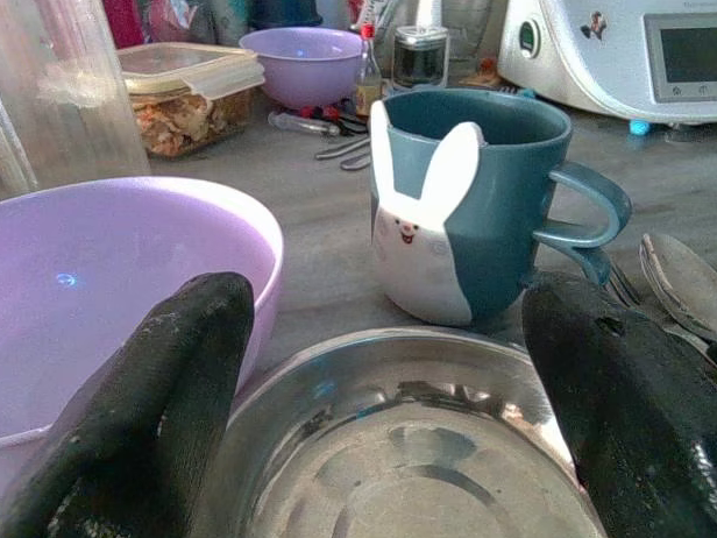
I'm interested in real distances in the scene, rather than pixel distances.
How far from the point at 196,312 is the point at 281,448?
0.304 ft

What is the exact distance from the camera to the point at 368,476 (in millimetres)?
162

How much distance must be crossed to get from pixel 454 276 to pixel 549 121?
0.078 metres

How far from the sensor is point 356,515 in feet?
0.499

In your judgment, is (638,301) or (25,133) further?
(25,133)

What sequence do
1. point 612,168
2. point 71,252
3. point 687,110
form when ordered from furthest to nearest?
point 687,110, point 612,168, point 71,252

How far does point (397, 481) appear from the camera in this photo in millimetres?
161

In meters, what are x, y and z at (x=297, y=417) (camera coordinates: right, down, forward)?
(-0.021, 0.051, 0.160)

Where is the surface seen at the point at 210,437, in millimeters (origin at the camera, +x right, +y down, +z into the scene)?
(-24, 28, 77)

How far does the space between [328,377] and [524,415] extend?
7.1 centimetres

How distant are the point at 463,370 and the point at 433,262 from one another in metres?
0.045

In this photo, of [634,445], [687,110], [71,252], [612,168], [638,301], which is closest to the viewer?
[634,445]

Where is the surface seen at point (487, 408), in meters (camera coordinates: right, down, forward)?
(0.048, 0.051, 0.172)

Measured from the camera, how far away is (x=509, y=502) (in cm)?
15.2

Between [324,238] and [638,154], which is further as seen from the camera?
[638,154]

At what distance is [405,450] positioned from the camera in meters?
0.168

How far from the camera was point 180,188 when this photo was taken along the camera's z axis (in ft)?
0.688

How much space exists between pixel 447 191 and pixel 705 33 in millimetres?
427

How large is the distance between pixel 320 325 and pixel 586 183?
12.7cm

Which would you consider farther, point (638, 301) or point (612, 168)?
point (612, 168)

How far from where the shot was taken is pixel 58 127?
0.264m

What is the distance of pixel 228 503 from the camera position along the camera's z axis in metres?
0.136

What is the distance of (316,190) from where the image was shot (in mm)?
341
